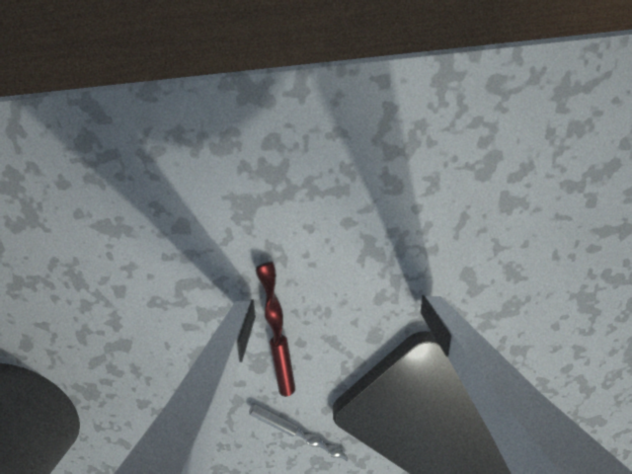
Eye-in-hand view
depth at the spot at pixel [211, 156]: 12.5 cm
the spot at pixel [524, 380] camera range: 9.0 cm
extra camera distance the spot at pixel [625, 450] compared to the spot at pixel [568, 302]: 3.2 cm
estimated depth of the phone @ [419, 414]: 15.9 cm
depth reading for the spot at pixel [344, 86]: 11.7 cm
